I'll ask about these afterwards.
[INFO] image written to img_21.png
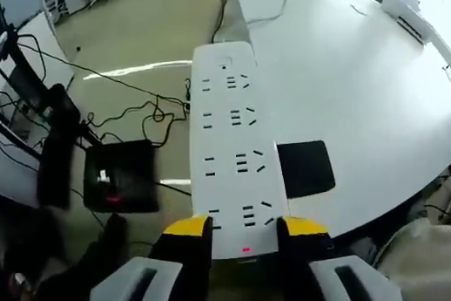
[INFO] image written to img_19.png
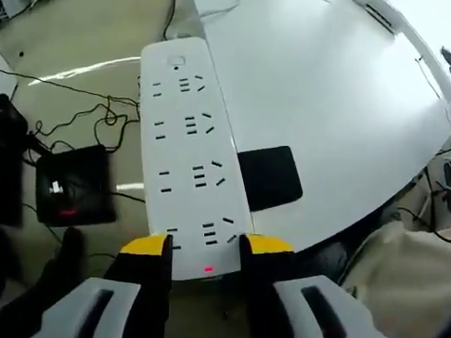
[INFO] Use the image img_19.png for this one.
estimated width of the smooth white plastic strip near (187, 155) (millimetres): 72
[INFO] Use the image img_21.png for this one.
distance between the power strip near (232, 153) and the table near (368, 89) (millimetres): 240
